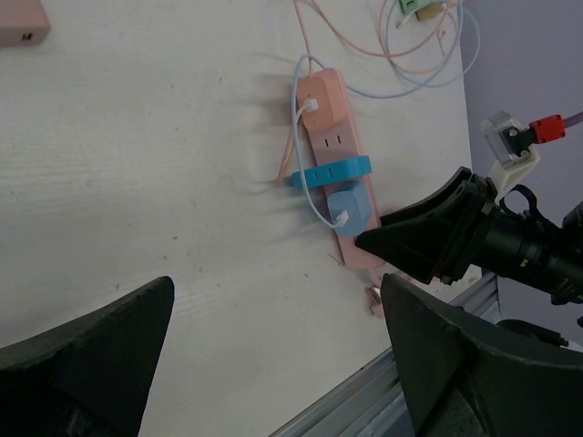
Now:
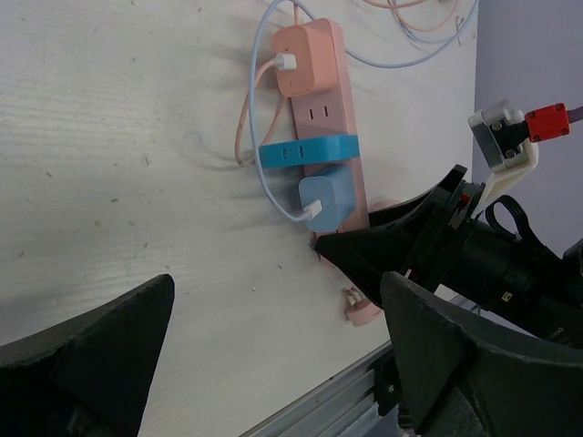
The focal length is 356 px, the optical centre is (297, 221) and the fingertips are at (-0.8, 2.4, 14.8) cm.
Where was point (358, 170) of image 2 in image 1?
[369, 184]
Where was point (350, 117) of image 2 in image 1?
[358, 142]
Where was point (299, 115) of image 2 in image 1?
[316, 145]
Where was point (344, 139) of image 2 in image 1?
[361, 160]
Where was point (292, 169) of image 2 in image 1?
[315, 188]
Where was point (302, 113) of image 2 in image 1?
[319, 143]
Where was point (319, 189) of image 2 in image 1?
[345, 201]
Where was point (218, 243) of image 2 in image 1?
[257, 260]
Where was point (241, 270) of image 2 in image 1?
[276, 281]
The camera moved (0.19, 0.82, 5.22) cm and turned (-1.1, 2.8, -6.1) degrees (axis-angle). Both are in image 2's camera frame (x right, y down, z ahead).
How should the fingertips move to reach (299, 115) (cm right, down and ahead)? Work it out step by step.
In image 1: (316, 145)
Lens distortion: small
With the camera's turn undone = (316, 145) rotated by (1.1, -2.8, 6.1) degrees = (307, 140)
Disparity in y = 140 − 115 = 25 px
Pixels from centre = 140 − 221 = -81 px
Depth = (focal length × move down − pixels from centre × move ahead) / disparity = (356 × 0.82 − (-81) × 5.22) / 25 = (291.92 − (-422.82)) / 25 = 714.74 / 25 = 28.6 cm
Right of the camera = (x − centre x) × depth / focal length = (299 − 297) × 28.6 / 356 = 0.2 cm
Down from the camera = (y − centre y) × depth / focal length = (115 − 221) × 28.6 / 356 = -8.5 cm
From the fingertips = (right, down, depth) − fingertips = (0.2, -8.5, 28.6) − (-0.8, 2.4, 14.8) = (1.0, -10.9, 13.8) cm
Would closing now pinch that exact spot? no
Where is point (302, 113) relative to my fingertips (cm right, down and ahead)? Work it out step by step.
In image 1: (319, 143)
Lens distortion: small
With the camera's turn undone = (319, 143) rotated by (1.1, -2.8, 6.1) degrees = (310, 138)
Disparity in y = 138 − 113 = 25 px
Pixels from centre = 138 − 221 = -83 px
Depth = (focal length × move down − pixels from centre × move ahead) / disparity = (356 × 0.82 − (-83) × 5.22) / 25 = (291.92 − (-433.26)) / 25 = 725.18 / 25 = 29.0 cm
Right of the camera = (x − centre x) × depth / focal length = (302 − 297) × 29.0 / 356 = 0.4 cm
Down from the camera = (y − centre y) × depth / focal length = (113 − 221) × 29.0 / 356 = -8.8 cm
From the fingertips = (right, down, depth) − fingertips = (0.4, -8.8, 29.0) − (-0.8, 2.4, 14.8) = (1.2, -11.2, 14.2) cm
Would closing now pinch that exact spot? no
